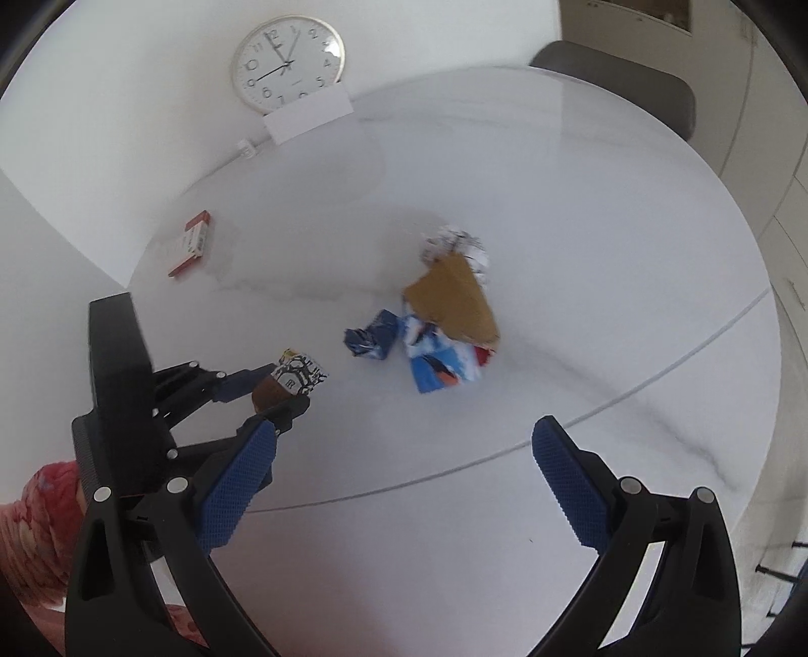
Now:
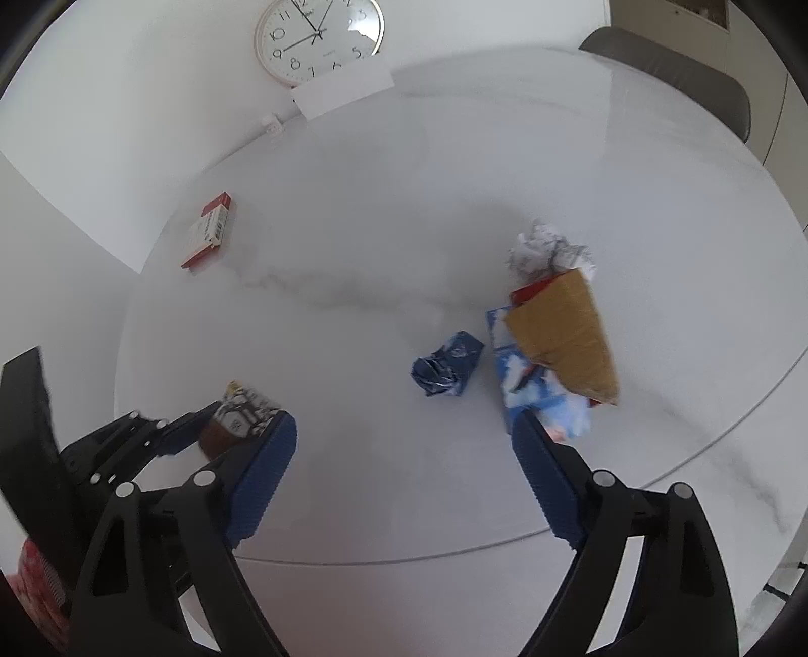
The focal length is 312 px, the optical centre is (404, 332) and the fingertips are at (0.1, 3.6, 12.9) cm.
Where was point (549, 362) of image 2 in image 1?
[435, 320]
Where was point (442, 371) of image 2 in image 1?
[365, 337]
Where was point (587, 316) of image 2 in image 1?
[466, 285]
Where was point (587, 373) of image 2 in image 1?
[464, 325]
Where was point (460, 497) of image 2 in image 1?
[385, 439]
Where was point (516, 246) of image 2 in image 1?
[424, 243]
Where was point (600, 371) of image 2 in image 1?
[475, 323]
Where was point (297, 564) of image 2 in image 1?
[259, 512]
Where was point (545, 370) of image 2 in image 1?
[435, 327]
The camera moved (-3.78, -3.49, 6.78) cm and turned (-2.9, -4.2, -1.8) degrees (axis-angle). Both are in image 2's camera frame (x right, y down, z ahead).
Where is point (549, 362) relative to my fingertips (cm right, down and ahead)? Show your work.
In image 1: (435, 320)
Lens distortion: too large to triangulate
Depth by eye ≈ 15.2 cm
Right of the camera ≈ 7.7 cm
Down from the camera ≈ 1.6 cm
From the fingertips = (right, down, depth) - fingertips = (7.7, 1.6, 15.2) - (0.1, 3.6, 12.9) = (7.6, -2.0, 2.3) cm
Would closing now pinch that exact spot? no
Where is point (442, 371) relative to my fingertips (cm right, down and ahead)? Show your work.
In image 1: (365, 337)
Lens distortion: small
With the camera's turn undone = (365, 337) rotated by (2.9, 4.2, 1.8) degrees = (388, 320)
Disparity in x = 388 - 442 = -54 px
Pixels from centre = 388 - 404 = -16 px
Depth = (focal length * move right - pixels from centre * move ahead) / disparity = (312 * (-3.78) - (-16) * 6.78) / (-54) = (-1179.36 - (-108.48)) / (-54) = -1070.88 / (-54) = 19.8 cm
Right of the camera = (x - centre x) * depth / focal length = (442 - 404) * 19.8 / 312 = 2.4 cm
Down from the camera = (y - centre y) * depth / focal length = (371 - 332) * 19.8 / 312 = 2.5 cm
From the fingertips = (right, down, depth) - fingertips = (2.4, 2.5, 19.8) - (0.1, 3.6, 12.9) = (2.3, -1.1, 6.9) cm
Would closing now pinch that exact spot? no
